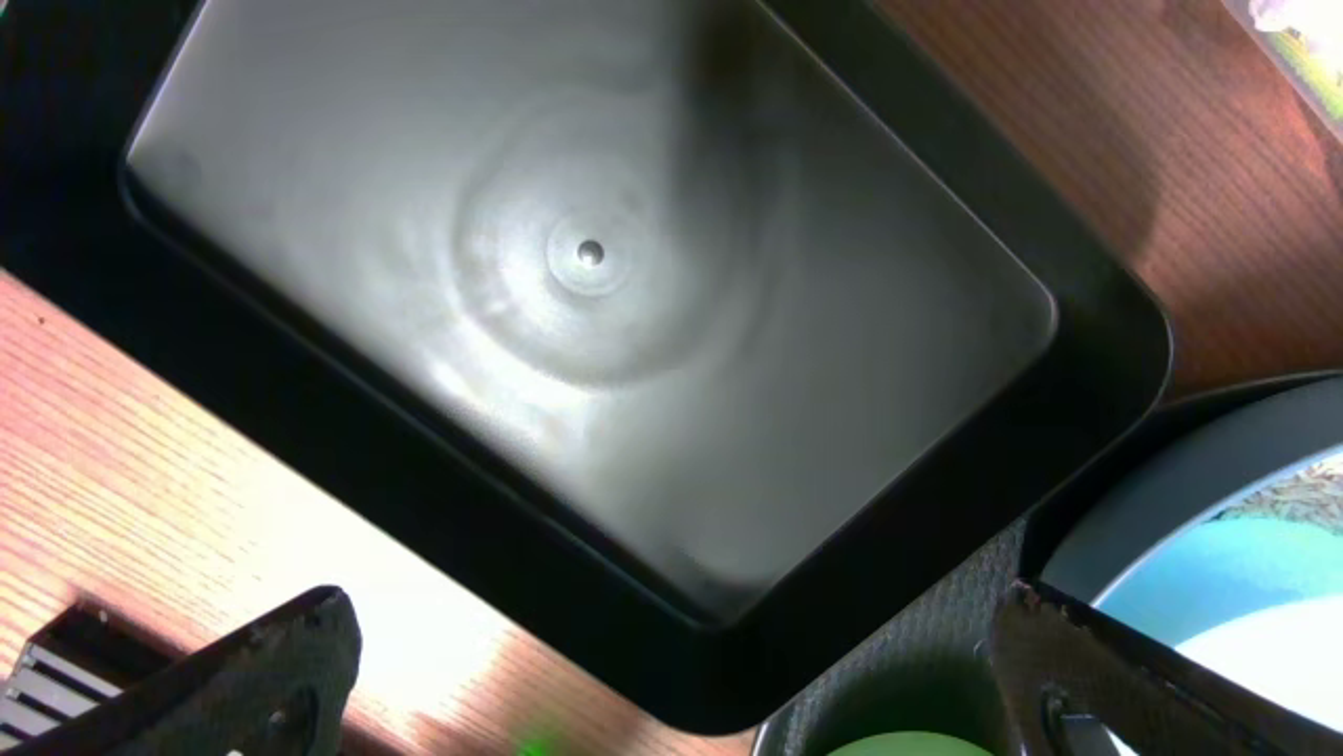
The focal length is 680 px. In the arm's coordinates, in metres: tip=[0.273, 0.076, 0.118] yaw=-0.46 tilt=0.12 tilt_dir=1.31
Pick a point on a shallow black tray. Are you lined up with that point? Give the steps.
Shallow black tray: at (710, 673)
Where the gripper would land: (684, 351)
Offset right in the image ≈ 0.012 m
Offset up in the image ≈ -0.111 m
Image right, in the arm's axes = (cos(yaw), sin(yaw)) = (cos(-0.46), sin(-0.46)) = (0.896, -0.444)
Image up, in the arm's axes = (-sin(yaw), cos(yaw)) = (0.444, 0.896)
Move = offset right · image right + offset up · image up = 0.012 · (0.896, -0.444) + (-0.111) · (0.444, 0.896) = (-0.039, -0.105) m
New position = tip + move = (0.273, 0.076) + (-0.039, -0.105) = (0.234, -0.029) m
Length of the move = √((-0.039)² + (-0.105)²) = 0.112 m
Lined up (within 0.02 m)? 0.112 ≥ 0.02, so no
